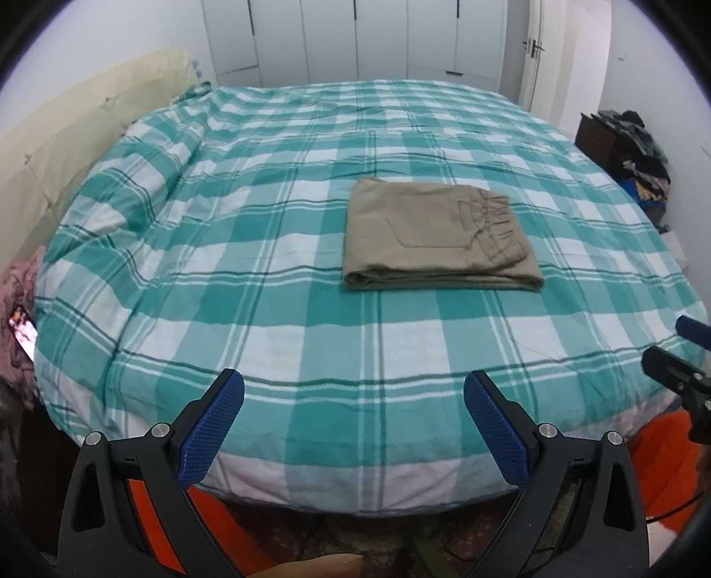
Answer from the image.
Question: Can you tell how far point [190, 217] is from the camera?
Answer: 52.4 centimeters

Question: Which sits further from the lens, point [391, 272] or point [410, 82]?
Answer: point [410, 82]

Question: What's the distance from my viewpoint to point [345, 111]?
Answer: 86.0 centimeters

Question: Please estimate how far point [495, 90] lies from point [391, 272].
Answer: 240.9 centimeters

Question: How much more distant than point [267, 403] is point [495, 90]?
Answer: 132.6 centimeters

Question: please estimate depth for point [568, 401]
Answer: 23.6 centimeters

